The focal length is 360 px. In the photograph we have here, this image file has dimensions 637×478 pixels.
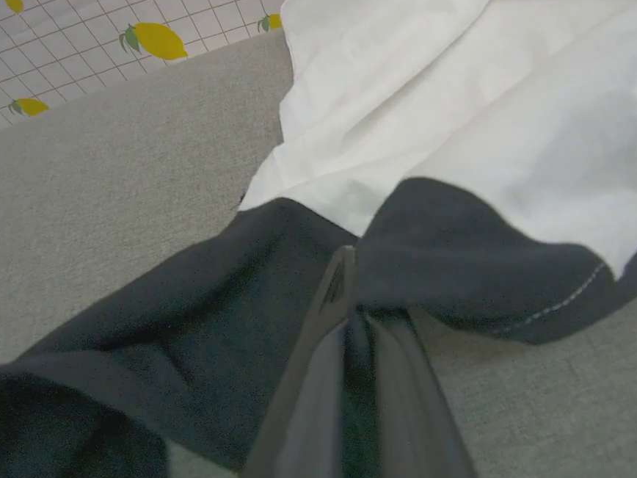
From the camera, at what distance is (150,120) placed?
272mm

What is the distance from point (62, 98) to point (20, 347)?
2.837ft

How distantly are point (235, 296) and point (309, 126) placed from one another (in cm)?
10.9

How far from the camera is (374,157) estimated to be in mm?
183

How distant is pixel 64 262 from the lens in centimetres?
20.7

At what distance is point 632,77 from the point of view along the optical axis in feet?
0.451

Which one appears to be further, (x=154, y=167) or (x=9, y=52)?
(x=9, y=52)

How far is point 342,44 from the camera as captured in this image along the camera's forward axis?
24.3 centimetres

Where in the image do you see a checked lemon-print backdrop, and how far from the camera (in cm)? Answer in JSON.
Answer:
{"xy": [61, 47], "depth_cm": 74.9}

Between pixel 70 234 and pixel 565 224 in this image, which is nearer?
pixel 565 224

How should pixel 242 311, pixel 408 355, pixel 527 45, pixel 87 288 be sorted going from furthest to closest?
pixel 527 45 > pixel 87 288 > pixel 242 311 > pixel 408 355

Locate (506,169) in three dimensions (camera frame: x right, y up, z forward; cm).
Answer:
(6.6, 2.5, 12.1)

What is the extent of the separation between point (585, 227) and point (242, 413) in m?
0.146

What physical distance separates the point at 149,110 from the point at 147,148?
53 millimetres

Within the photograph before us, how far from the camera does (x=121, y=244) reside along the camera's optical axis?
20.2 cm

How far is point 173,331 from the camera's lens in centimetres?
15.3

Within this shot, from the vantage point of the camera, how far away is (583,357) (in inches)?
4.68

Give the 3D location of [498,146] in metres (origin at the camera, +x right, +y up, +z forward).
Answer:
(0.066, 0.034, 0.127)
